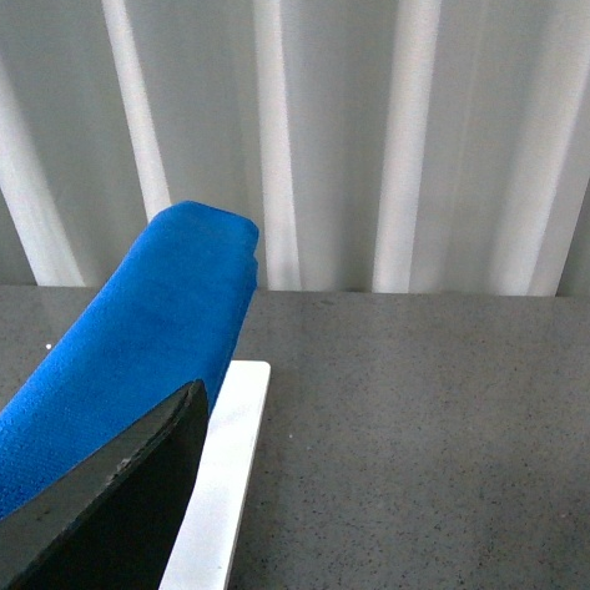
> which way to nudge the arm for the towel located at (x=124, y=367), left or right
Left
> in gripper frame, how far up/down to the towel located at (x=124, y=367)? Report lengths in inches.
Down 3.6 inches
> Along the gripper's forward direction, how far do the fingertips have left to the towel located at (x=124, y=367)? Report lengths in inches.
5.2 inches
